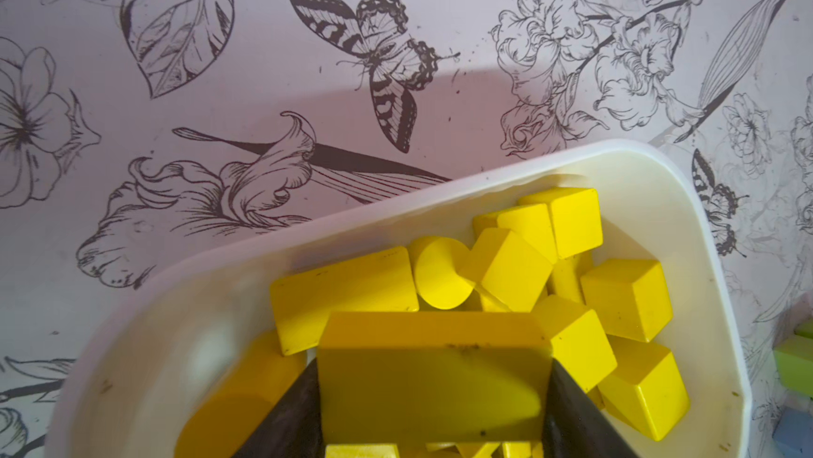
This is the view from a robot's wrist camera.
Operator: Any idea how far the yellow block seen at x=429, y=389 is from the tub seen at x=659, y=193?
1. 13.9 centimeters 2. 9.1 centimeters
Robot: 1
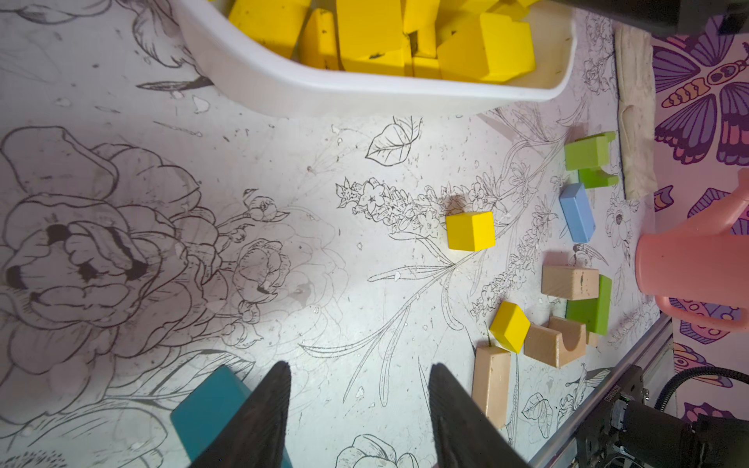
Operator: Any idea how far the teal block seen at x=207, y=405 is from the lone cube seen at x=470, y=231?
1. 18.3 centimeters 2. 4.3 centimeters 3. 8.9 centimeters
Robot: 1
